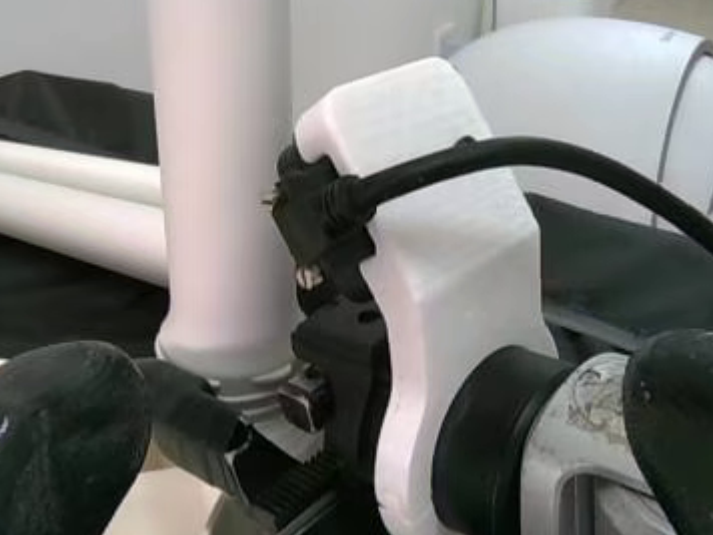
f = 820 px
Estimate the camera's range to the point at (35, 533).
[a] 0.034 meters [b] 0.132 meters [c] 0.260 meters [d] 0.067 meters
[d]
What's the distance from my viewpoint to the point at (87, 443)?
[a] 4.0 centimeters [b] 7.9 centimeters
[b]
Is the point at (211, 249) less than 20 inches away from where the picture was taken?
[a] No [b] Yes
[b]
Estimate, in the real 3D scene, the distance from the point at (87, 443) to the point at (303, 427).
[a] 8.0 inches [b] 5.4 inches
[b]
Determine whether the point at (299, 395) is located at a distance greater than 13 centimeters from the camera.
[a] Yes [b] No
[a]
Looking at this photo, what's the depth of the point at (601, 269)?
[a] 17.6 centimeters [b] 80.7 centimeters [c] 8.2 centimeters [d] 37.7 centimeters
[d]
